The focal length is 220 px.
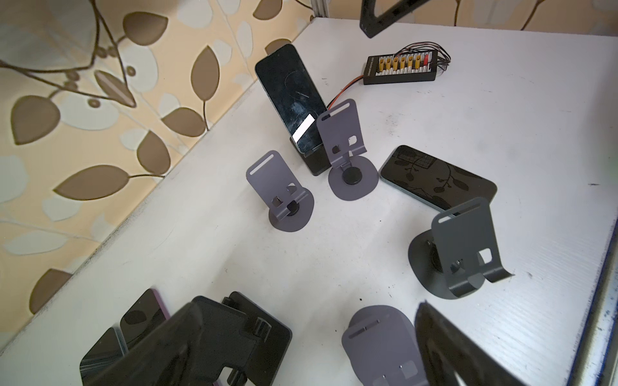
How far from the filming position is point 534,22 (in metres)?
0.443

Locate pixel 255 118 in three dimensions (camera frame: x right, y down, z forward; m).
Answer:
(-0.130, -0.170, 0.532)

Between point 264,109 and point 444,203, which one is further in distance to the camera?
point 264,109

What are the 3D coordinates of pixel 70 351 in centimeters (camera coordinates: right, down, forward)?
(-42.0, 26.4, 38.0)

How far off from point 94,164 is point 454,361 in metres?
0.625

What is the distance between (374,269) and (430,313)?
0.225m

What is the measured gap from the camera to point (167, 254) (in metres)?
0.417

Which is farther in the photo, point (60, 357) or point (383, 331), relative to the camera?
point (60, 357)

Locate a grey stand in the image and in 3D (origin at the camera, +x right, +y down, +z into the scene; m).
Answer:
(378,337), at (0.063, 0.122, 0.193)

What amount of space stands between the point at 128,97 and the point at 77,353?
1.482ft

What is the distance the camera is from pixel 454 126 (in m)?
0.363

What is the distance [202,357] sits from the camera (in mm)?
224

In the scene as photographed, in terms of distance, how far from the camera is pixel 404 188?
333 mm

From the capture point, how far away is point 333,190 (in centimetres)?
37.3

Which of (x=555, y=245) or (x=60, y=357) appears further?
(x=60, y=357)

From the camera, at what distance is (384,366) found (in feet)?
0.643

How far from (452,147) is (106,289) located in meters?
0.676

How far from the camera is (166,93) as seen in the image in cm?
49.1
